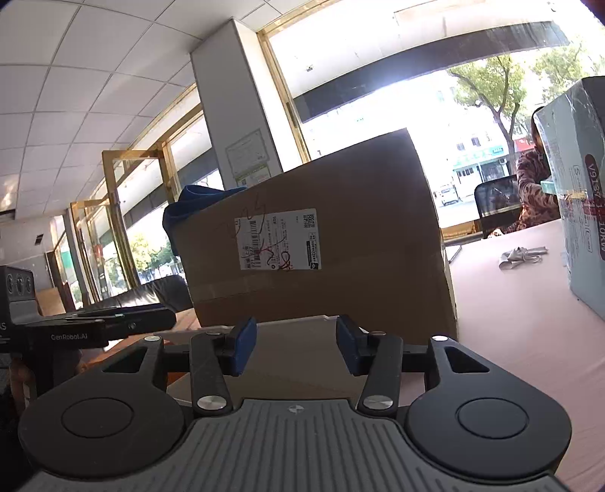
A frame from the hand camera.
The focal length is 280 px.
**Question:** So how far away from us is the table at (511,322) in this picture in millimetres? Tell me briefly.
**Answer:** From the lens, the table at (511,322) is about 309 mm away.

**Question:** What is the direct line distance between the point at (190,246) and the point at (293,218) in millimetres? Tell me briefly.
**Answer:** From the point at (190,246) to the point at (293,218) it is 207 mm.

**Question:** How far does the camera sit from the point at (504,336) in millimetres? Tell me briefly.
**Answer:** From the viewpoint of this photo, the point at (504,336) is 288 mm away.

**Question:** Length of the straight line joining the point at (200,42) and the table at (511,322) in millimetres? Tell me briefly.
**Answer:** Going straight from the point at (200,42) to the table at (511,322) covers 2565 mm.

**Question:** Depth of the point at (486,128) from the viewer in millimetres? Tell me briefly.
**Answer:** The point at (486,128) has a depth from the camera of 2525 mm.

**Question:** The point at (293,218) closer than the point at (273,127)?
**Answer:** yep

